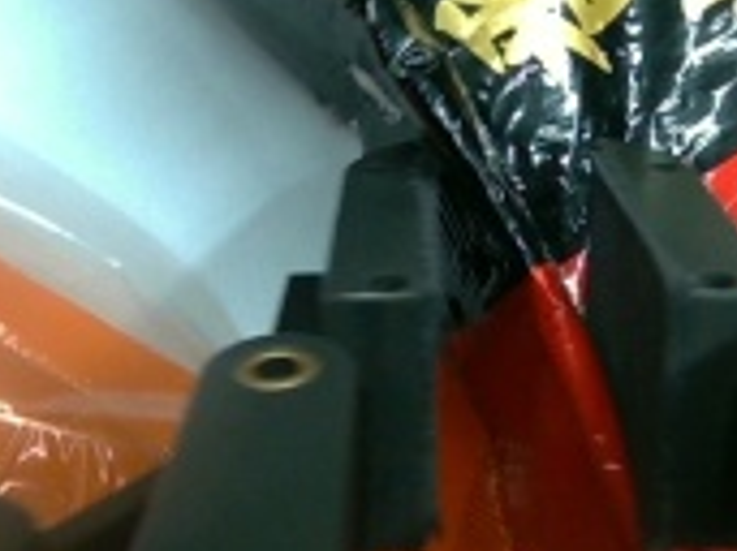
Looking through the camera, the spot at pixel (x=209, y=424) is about 67 mm away.
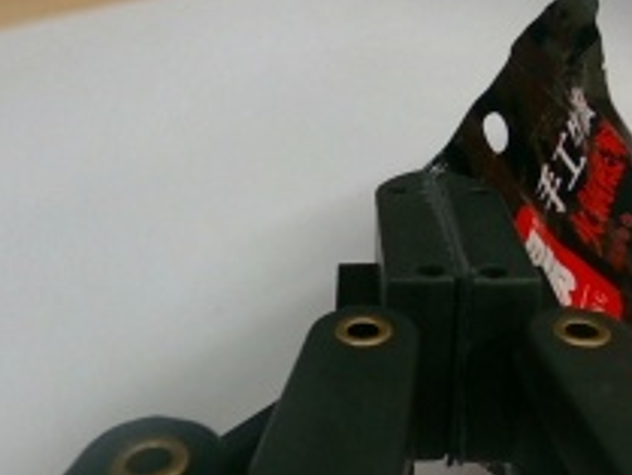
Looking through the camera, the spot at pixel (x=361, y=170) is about 237 mm away.
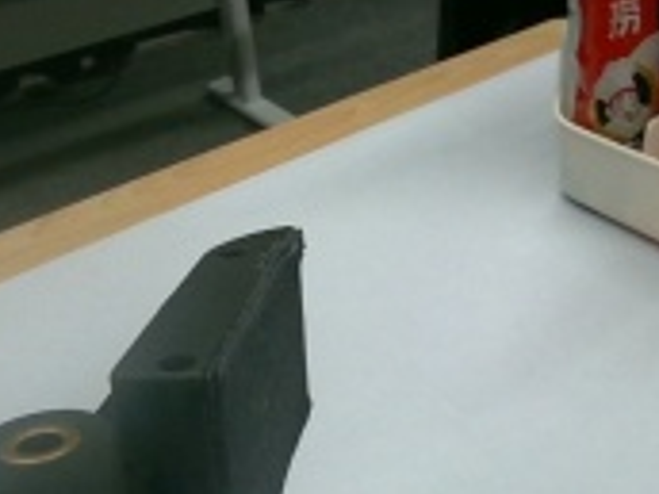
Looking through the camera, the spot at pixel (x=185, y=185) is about 509 mm away.
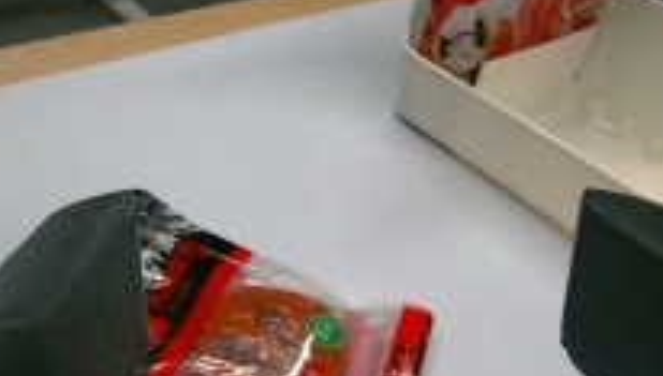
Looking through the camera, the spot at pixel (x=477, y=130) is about 412 mm away.
